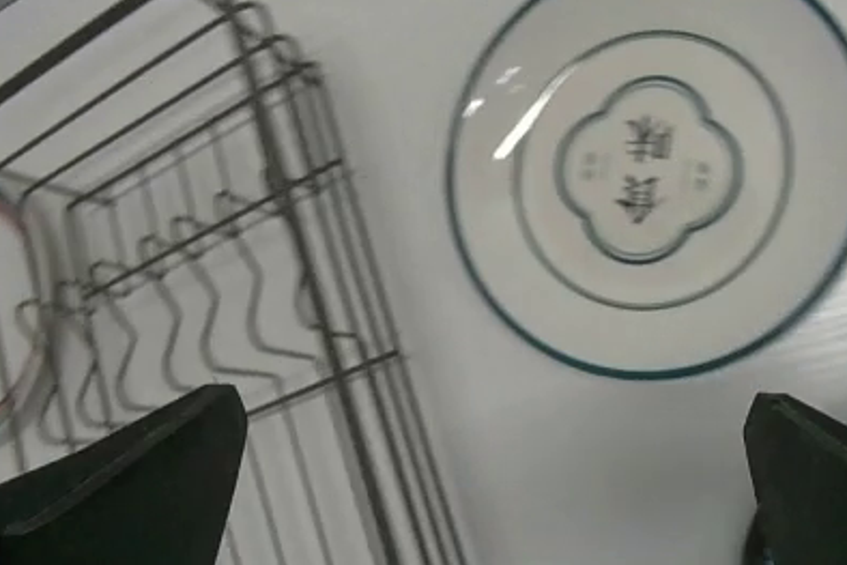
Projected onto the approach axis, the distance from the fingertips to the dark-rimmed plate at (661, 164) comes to 22.6 cm.
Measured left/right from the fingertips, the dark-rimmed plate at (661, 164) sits 7.9 cm to the right.
